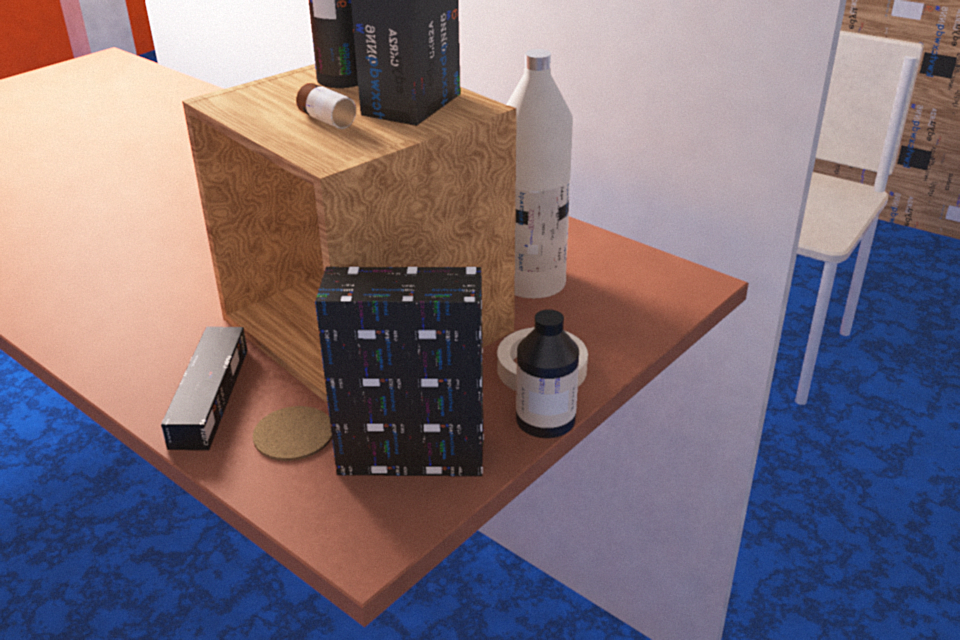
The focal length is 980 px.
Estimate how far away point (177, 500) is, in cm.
229.9
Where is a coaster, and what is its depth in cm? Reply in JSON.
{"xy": [292, 433], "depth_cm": 105.0}
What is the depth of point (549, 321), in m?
0.99
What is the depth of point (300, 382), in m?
1.13
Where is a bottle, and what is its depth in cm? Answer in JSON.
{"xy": [547, 378], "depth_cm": 100.0}
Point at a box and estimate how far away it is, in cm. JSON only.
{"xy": [403, 369], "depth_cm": 92.2}
